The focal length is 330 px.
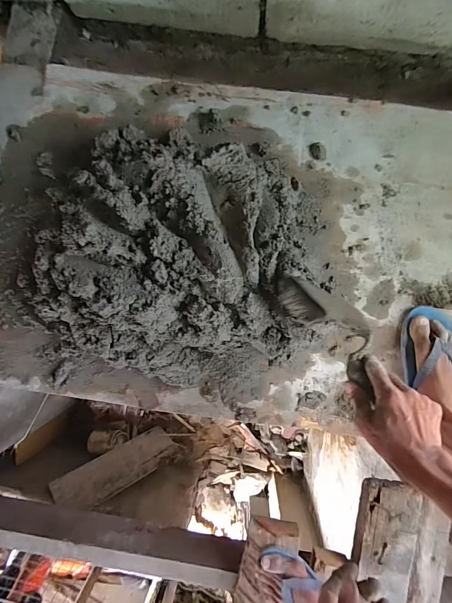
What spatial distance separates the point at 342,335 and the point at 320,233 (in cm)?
18.7

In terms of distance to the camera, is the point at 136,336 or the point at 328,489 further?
the point at 328,489

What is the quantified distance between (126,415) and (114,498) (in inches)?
23.48

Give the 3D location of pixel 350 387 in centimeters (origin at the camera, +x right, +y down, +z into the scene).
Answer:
(16.6, 11.5, 44.1)

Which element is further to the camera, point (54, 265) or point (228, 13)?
point (228, 13)

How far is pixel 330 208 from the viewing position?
593mm

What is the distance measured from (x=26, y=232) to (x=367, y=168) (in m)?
0.65

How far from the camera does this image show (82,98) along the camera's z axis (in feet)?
2.08

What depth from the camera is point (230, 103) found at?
61.8cm

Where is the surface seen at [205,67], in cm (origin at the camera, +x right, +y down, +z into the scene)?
(-4.9, -55.7, 78.6)

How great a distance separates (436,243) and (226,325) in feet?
1.32

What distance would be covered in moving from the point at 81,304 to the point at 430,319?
0.60 metres

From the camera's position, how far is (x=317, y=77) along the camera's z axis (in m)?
0.76

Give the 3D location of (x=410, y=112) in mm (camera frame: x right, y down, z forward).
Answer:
(346, -355, 619)

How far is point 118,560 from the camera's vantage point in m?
0.75

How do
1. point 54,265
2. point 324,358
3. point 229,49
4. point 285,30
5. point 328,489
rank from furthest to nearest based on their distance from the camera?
point 328,489 → point 229,49 → point 285,30 → point 324,358 → point 54,265

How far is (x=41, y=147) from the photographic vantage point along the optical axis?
62.7 centimetres

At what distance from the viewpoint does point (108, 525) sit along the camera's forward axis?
2.605 ft

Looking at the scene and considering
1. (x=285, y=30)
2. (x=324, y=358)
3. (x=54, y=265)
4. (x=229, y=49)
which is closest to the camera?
(x=54, y=265)

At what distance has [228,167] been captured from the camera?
1.777 ft

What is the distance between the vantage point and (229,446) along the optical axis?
264.3 centimetres

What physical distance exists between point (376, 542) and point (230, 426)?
2075mm

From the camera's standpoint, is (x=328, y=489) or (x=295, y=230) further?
(x=328, y=489)
